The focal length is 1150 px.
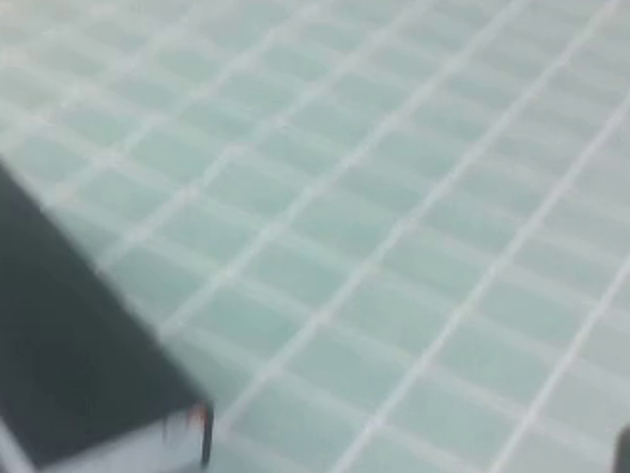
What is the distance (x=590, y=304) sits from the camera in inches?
21.88

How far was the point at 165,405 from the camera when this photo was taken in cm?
41.0

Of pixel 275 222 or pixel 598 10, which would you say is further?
pixel 598 10

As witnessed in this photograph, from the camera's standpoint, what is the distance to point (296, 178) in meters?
0.622

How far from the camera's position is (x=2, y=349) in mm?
422

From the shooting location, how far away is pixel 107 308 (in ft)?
1.458

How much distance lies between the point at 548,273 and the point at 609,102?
7.26 inches

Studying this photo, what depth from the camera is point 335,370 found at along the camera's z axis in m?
0.502

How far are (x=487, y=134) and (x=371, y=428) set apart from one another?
252 mm

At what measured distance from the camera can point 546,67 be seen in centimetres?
74.4

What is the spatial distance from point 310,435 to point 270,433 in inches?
0.65

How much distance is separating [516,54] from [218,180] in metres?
0.243

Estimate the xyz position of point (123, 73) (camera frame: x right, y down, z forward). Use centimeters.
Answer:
(-11.5, -9.8, 69.7)

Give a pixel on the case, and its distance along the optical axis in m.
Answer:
(23,336), 0.428 m

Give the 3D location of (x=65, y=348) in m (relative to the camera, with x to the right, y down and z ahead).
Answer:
(-0.093, 0.042, 0.427)

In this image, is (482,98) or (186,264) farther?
(482,98)

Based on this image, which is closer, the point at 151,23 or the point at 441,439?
the point at 441,439

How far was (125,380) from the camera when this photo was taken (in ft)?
1.368
